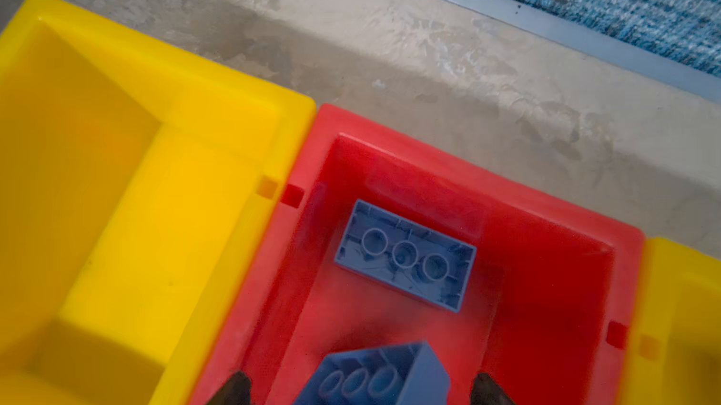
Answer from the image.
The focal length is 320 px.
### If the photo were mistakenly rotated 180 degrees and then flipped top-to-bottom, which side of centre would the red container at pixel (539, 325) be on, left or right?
left

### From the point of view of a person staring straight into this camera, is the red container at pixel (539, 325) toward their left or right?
left

